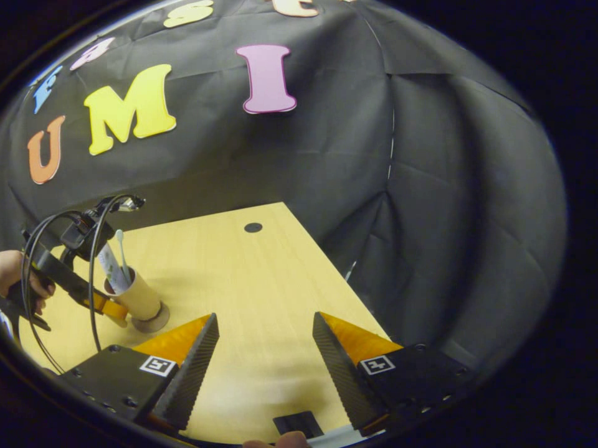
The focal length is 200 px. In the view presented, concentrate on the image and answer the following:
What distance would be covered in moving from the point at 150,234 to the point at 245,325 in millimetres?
587

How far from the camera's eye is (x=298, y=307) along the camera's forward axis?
378mm

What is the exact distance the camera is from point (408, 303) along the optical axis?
0.751 meters

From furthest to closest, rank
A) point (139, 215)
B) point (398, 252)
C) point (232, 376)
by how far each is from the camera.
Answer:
point (398, 252), point (139, 215), point (232, 376)

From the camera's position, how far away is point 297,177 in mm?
739

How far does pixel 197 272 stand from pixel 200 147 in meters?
0.472

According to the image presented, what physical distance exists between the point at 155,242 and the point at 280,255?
460 millimetres

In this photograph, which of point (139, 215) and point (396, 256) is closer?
point (139, 215)

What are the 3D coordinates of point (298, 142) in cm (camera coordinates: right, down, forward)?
(0.8, -33.0, 66.6)

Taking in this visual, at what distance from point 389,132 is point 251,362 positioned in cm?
94.8

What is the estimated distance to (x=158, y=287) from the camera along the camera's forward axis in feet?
1.339

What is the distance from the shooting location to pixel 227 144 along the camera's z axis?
1.985ft

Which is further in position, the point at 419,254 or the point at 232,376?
the point at 419,254

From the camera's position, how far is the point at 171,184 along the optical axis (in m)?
0.618

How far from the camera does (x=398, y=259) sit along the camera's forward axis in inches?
31.53

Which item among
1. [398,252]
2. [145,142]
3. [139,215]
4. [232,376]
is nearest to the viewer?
[232,376]

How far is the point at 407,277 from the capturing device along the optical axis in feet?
2.487

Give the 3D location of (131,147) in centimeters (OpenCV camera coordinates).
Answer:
(-59.5, -33.2, 49.0)

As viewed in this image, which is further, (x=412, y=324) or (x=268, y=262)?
(x=412, y=324)

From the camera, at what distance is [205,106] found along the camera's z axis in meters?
0.507

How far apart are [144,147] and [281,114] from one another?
1.670 ft

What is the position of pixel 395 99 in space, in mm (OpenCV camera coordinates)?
(422, -573, 599)

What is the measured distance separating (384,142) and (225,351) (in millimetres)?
930
